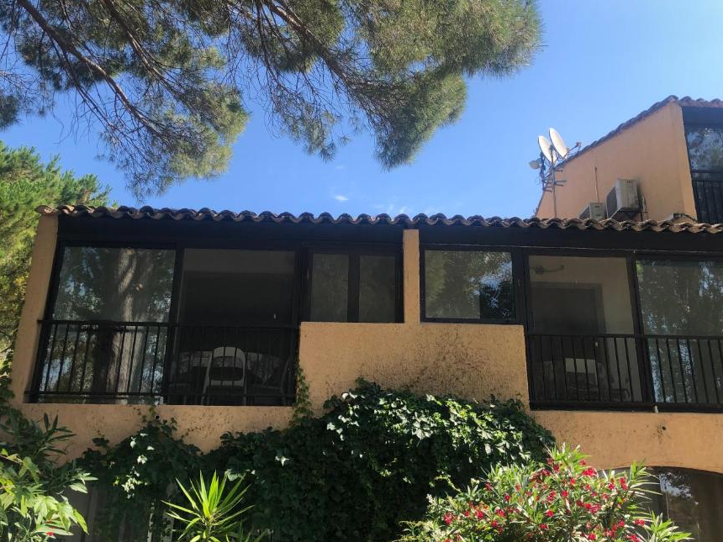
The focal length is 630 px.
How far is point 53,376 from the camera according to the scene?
26.5 ft

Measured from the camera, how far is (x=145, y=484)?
658cm

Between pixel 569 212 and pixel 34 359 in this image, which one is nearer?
pixel 34 359

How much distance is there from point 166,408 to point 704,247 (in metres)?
7.29

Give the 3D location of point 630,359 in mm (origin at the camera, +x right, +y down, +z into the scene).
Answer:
(4142, 1357, 9471)

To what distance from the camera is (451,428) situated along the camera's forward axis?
21.9 ft

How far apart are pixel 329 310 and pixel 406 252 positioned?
1342 mm

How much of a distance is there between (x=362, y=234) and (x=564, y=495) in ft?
15.7

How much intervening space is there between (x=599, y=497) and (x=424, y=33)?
5.53m

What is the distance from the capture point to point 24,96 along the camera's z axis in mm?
9195

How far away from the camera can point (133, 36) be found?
28.1ft

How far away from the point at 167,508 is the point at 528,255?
5331mm

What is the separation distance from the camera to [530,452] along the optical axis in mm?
6766

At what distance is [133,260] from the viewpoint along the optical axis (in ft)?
27.9

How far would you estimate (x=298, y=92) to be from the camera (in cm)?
888

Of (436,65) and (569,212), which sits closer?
(436,65)

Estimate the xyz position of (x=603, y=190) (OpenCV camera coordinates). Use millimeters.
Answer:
(5343, -1783, 13622)

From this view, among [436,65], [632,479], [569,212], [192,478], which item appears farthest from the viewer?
[569,212]

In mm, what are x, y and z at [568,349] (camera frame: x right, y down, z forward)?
(3104, 1171, 9264)

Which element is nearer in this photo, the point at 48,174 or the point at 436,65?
the point at 436,65

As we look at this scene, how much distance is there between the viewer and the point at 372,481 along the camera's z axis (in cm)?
651

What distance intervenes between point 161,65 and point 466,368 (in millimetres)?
6036

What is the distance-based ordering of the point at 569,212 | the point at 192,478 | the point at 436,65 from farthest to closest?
the point at 569,212, the point at 436,65, the point at 192,478
